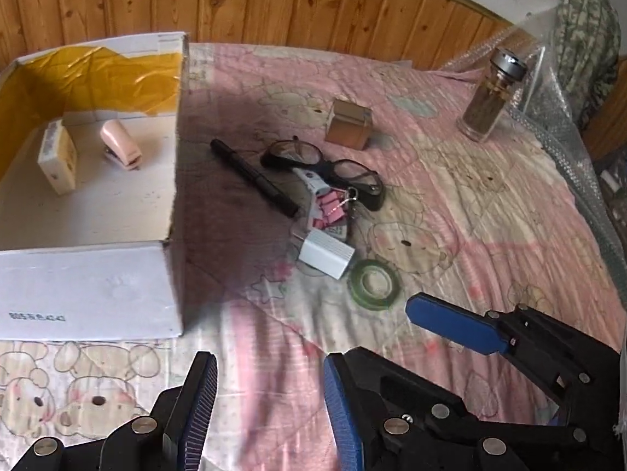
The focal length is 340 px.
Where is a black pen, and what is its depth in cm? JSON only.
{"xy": [253, 177], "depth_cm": 34.2}
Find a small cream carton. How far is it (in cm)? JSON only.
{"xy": [57, 159], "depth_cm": 27.1}
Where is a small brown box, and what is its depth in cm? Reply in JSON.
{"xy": [348, 122], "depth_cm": 37.8}
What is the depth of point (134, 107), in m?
0.374
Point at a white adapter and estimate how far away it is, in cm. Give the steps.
Pixel: (326, 254)
Opposite edges: (303, 242), (348, 265)
Span in pixels = √((348 - 303)² + (265 - 242)²) = 51 px
True span ≈ 4.3 cm
Depth = focal length × true span / span in pixels = 340 × 4.3 / 51 = 28.7 cm
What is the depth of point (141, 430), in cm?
7.5
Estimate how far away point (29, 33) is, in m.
0.412
